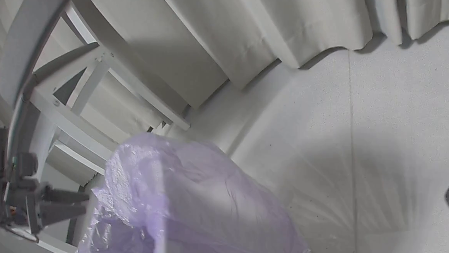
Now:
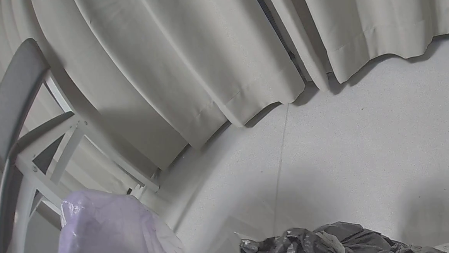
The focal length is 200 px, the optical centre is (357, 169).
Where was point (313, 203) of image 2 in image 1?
[395, 152]
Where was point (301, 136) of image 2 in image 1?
[372, 86]
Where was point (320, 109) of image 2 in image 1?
[387, 62]
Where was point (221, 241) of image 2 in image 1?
[285, 182]
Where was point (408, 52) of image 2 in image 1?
out of view
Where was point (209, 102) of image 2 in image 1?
[258, 38]
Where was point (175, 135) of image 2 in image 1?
[216, 71]
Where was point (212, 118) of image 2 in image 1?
[259, 56]
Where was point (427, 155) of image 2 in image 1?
out of view
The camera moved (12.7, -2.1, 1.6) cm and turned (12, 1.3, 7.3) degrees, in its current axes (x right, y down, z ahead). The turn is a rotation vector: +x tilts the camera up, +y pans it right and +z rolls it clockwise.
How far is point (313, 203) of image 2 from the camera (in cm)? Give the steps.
Match in image 1: (395, 152)
Lens distortion: small
With the camera's turn undone = (395, 152) rotated by (-12, -1.3, -7.3) degrees = (391, 190)
Shift in x = 391 − 313 = 78 px
Pixels from centre = 391 − 357 = 34 px
Depth = (focal length × move right − pixels from centre × move ahead) ÷ shift = (200 × 12.7 − 34 × 1.6) ÷ 78 = (2540 − 54.4) ÷ 78 = 2485.6 ÷ 78 = 31.9 cm
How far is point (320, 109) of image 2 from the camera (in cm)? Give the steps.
Match in image 1: (387, 62)
Lens distortion: too large to triangulate
Depth ≈ 46.8 cm
